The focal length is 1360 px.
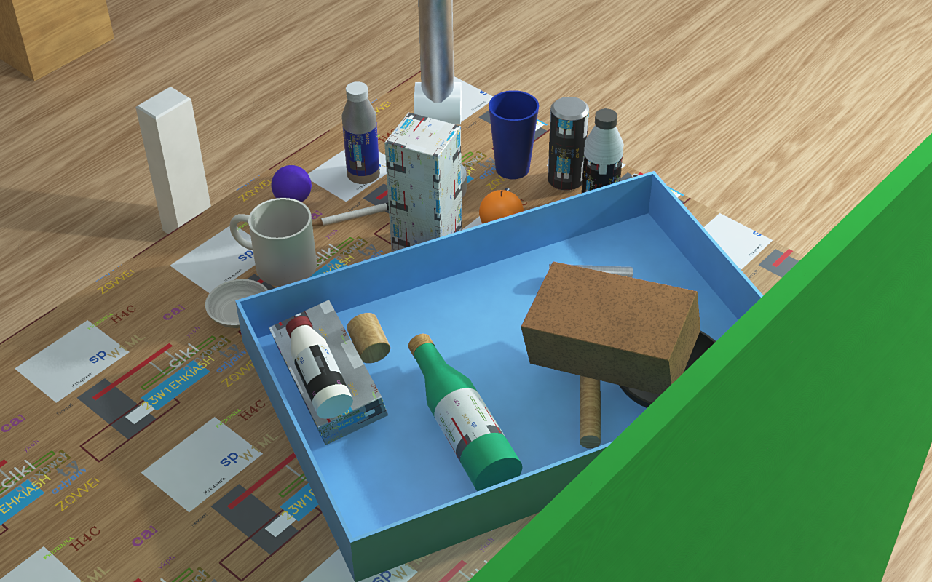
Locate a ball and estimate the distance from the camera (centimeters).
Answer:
[291,183], 189.8 centimeters

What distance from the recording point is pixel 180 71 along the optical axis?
3.77m

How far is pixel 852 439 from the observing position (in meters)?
1.50

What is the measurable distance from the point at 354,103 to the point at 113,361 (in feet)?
1.58

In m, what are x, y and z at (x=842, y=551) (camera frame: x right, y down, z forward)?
(0.491, 0.340, 1.771)

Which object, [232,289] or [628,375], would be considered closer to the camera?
[628,375]

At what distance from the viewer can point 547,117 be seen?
3604mm

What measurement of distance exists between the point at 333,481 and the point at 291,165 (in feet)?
1.74

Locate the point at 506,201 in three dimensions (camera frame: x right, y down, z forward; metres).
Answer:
(0.055, -0.123, 1.856)

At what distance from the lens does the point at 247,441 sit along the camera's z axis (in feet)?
5.34

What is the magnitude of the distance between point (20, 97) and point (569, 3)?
1.58m

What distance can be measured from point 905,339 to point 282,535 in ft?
2.37

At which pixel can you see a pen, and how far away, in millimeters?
(352, 214), 1909 millimeters

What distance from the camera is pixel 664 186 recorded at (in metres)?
1.84

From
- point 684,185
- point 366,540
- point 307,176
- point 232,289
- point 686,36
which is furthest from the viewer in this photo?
point 686,36

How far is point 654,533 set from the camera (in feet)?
3.63

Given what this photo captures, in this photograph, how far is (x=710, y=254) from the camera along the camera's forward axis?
178.0cm

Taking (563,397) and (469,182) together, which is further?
(469,182)

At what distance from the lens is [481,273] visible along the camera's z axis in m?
1.83
